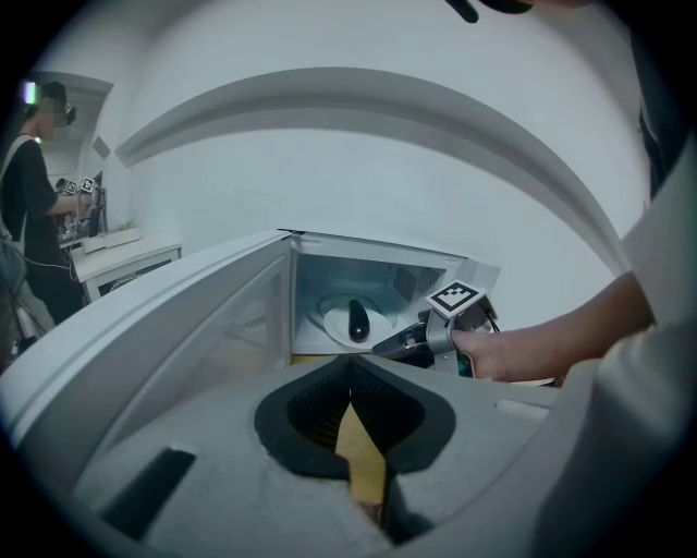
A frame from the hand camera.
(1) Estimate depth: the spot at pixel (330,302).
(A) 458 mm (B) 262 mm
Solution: A
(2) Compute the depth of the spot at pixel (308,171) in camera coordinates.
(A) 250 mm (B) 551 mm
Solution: B
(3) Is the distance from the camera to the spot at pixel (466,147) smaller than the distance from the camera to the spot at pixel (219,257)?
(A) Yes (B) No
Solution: B
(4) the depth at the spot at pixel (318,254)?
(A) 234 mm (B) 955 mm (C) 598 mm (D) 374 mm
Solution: A
